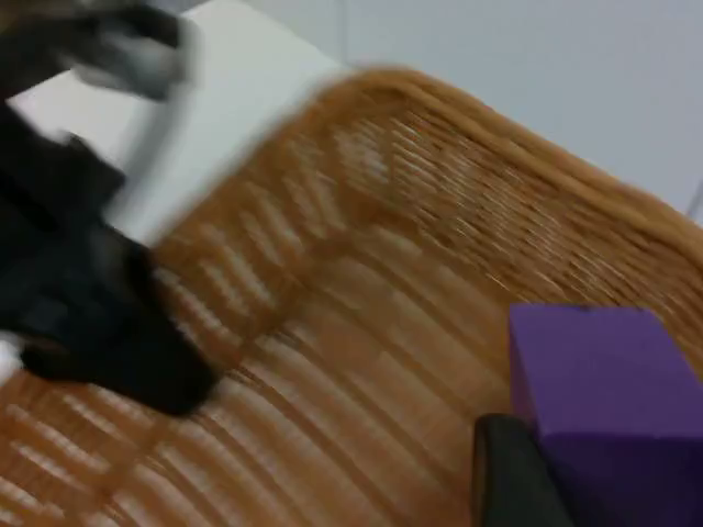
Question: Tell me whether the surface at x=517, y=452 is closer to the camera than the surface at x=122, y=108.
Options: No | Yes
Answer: Yes

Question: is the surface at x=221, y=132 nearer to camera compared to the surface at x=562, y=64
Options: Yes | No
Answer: No

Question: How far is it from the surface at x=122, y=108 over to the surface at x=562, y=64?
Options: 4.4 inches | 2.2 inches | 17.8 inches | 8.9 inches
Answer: 17.8 inches

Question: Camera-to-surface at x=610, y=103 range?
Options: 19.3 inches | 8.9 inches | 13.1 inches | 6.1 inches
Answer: 19.3 inches

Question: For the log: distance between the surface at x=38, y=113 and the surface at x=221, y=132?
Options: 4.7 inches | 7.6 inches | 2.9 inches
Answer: 7.6 inches

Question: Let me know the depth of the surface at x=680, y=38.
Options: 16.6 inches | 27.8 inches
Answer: 16.6 inches

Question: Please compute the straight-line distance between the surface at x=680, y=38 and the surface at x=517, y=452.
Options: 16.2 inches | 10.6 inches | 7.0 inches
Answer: 16.2 inches

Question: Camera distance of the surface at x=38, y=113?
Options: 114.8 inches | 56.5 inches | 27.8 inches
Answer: 27.8 inches

